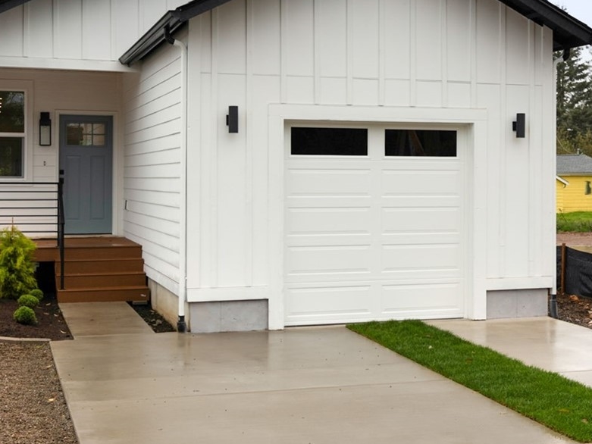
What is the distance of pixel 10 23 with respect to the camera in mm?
12627

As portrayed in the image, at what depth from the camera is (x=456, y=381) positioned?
7.74 meters

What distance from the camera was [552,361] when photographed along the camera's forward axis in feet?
27.9

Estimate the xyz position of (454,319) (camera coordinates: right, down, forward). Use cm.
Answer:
(181, 111, 1079)

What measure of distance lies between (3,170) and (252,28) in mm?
5771

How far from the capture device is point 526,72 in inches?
424

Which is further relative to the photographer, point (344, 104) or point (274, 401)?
point (344, 104)

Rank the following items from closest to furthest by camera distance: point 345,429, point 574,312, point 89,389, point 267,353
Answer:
point 345,429, point 89,389, point 267,353, point 574,312

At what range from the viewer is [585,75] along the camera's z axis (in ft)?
194

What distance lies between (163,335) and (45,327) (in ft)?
4.75

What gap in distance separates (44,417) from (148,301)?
5.45 meters

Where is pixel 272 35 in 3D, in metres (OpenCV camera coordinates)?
(-0.25, -1.99, 10.00)

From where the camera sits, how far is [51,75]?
45.7ft

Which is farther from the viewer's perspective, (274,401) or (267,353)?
(267,353)

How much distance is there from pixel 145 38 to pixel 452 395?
607 centimetres

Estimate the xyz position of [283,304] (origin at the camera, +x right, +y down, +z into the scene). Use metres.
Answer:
(-0.13, 0.88, 10.25)

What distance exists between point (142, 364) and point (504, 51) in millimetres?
5391

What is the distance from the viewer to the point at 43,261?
13.1 metres

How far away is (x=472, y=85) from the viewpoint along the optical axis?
34.7 feet

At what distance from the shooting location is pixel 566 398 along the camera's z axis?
7000mm

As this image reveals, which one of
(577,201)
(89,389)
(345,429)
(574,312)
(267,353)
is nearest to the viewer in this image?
(345,429)

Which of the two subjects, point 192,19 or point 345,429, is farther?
point 192,19

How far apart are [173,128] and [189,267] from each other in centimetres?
154
